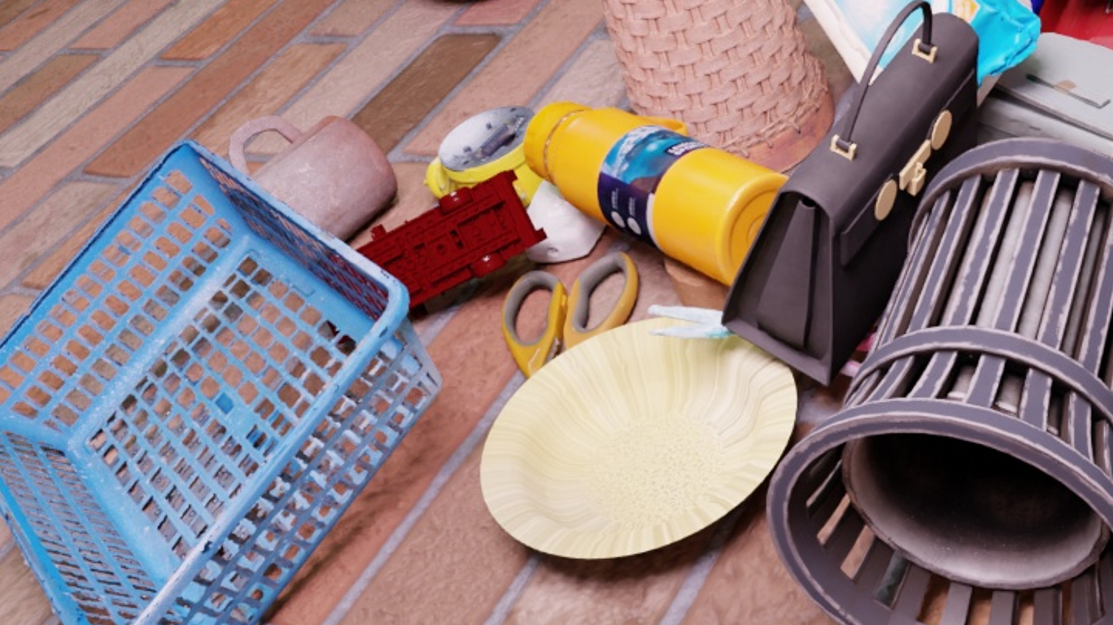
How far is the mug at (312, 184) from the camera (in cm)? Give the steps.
Edges: (254, 118), (386, 209)
True size parallel to the image plane ≈ 12.7 cm
Size in the image = √((386 - 254)² + (209 - 118)²) = 160 px
Focal length ≈ 1420 px
Distance from the camera = focal length · true size / size in the image = 1420 · 12.7 / 160 = 112.7 cm
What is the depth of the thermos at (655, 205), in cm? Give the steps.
Edges: (533, 117), (759, 232)
True size parallel to the image plane ≈ 16.9 cm
Size in the image = √((759 - 533)² + (232 - 117)²) = 254 px
Distance from the camera = focal length · true size / size in the image = 1420 · 16.9 / 254 = 94.5 cm
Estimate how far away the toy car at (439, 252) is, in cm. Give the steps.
Edges: (369, 260), (515, 175)
True size parallel to the image plane ≈ 11.9 cm
Size in the image = √((515 - 369)² + (260 - 175)²) = 169 px
Distance from the camera = focal length · true size / size in the image = 1420 · 11.9 / 169 = 100.0 cm
